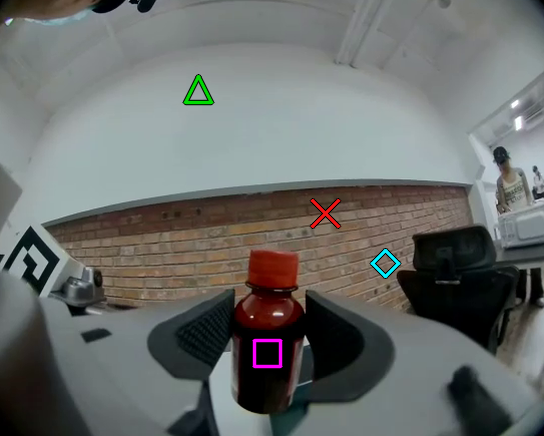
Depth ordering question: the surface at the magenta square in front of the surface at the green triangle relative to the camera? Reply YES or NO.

YES.

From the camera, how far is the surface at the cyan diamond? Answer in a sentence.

It's about 0.796 m away.

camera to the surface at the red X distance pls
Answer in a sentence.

The surface at the red X sits about 0.818 m away.

